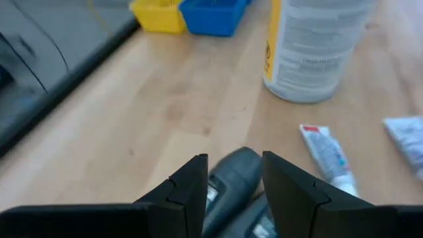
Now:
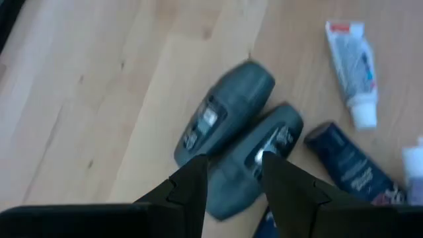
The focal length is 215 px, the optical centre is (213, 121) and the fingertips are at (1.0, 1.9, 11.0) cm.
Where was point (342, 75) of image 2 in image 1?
[320, 161]
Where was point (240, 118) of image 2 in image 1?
[238, 194]
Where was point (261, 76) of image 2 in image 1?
[254, 158]
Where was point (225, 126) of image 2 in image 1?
[225, 200]
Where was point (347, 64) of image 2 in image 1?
[322, 153]
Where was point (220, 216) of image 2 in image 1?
out of view
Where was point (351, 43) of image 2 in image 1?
[322, 138]
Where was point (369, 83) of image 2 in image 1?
[343, 168]
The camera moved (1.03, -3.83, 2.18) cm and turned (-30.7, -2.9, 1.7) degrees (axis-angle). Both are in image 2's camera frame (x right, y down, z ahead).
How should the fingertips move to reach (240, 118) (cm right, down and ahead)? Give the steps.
Same point in image 1: (238, 194)
Lens distortion: small
With the camera's turn undone = (238, 194) rotated by (30.7, 2.9, -1.7) degrees = (249, 75)
Parallax in y = 75 - 118 = -43 px
Pixels from centre = 75 - 121 = -46 px
Depth = (focal length * move down - pixels from centre * move ahead) / parallax = (215 * (-3.83) - (-46) * 2.18) / (-43) = (-823.45 - (-100.28)) / (-43) = -723.17 / (-43) = 16.8 cm
Right of the camera = (x - centre x) * depth / focal length = (240 - 213) * 16.8 / 215 = 2.1 cm
Down from the camera = (y - centre y) * depth / focal length = (118 - 121) * 16.8 / 215 = -0.2 cm
Offset = (right, down, depth) - fingertips = (2.1, -0.2, 16.8) - (1.0, 1.9, 11.0) = (1.1, -2.1, 5.8) cm
Between the fingers? no
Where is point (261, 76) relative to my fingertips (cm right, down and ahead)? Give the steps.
Same point in image 1: (254, 158)
Lens distortion: small
With the camera's turn undone = (254, 158) rotated by (30.7, 2.9, -1.7) degrees = (268, 37)
Parallax in y = 37 - 76 = -39 px
Pixels from centre = 37 - 121 = -84 px
Depth = (focal length * move down - pixels from centre * move ahead) / parallax = (215 * (-3.83) - (-84) * 2.18) / (-39) = (-823.45 - (-183.12)) / (-39) = -640.33 / (-39) = 16.4 cm
Right of the camera = (x - centre x) * depth / focal length = (261 - 213) * 16.4 / 215 = 3.7 cm
Down from the camera = (y - centre y) * depth / focal length = (76 - 121) * 16.4 / 215 = -3.4 cm
Offset = (right, down, depth) - fingertips = (3.7, -3.4, 16.4) - (1.0, 1.9, 11.0) = (2.7, -5.3, 5.4) cm
Between the fingers? no
